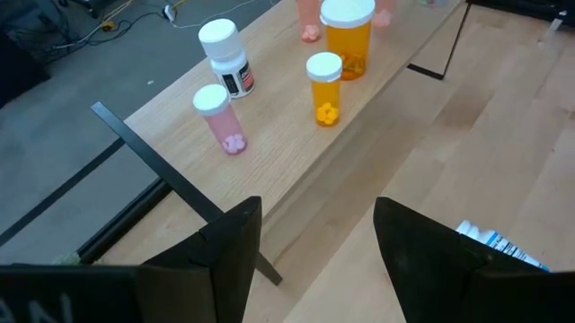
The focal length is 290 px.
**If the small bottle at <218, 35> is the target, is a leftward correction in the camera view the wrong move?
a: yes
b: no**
b: no

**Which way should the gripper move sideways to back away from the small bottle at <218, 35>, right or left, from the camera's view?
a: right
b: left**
a: right

